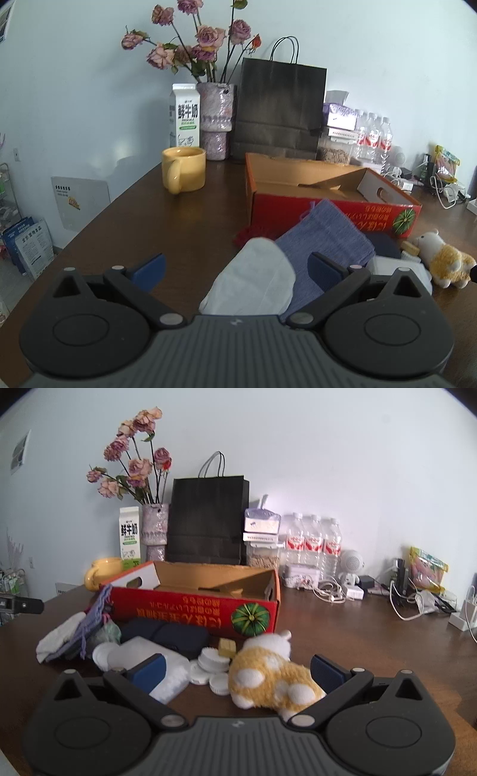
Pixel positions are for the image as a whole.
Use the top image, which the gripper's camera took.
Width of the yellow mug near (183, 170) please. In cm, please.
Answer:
9.4cm
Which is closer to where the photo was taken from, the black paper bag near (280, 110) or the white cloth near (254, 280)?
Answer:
the white cloth
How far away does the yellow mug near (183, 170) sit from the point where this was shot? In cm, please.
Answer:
43.0cm
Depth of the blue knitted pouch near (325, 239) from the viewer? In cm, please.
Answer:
21.7cm
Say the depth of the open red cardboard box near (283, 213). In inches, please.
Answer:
12.2in
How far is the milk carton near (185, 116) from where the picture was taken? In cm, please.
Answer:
57.4cm
